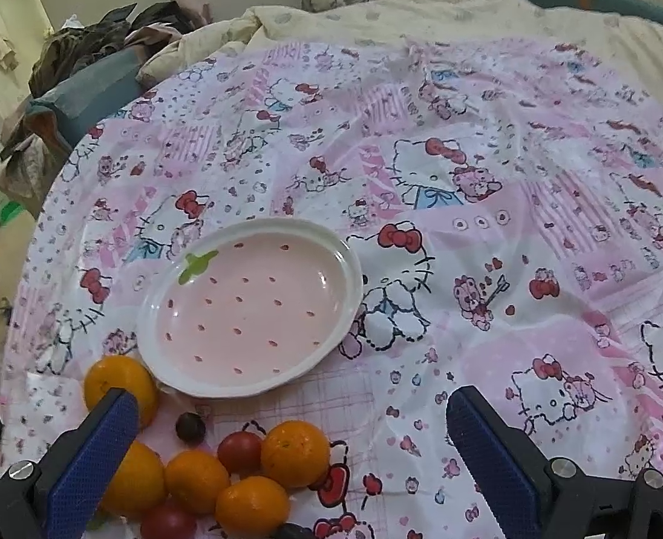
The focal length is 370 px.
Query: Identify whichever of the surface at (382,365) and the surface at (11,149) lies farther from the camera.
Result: The surface at (11,149) is more distant.
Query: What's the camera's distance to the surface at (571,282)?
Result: Its depth is about 26.9 centimeters.
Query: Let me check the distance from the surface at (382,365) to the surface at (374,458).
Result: ~7.1 centimeters
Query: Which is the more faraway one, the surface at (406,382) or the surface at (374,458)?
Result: The surface at (406,382) is the farther one.
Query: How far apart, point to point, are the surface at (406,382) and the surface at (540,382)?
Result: Estimated: 9.5 centimeters.
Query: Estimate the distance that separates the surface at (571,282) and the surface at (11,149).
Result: About 124.6 centimeters.
